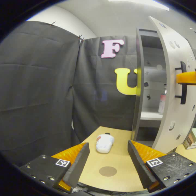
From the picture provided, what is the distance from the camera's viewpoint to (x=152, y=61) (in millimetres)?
243

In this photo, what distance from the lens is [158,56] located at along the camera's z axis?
230 mm

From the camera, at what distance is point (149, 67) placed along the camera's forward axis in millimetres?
254

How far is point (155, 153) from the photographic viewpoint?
69mm

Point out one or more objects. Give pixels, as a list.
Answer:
- door (174,90)
- light wooden table (119,152)
- round brown coaster (108,171)
- bottle (162,102)

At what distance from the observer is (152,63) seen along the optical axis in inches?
9.68

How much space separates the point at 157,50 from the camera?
224 mm

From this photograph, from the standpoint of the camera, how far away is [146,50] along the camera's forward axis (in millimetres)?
242
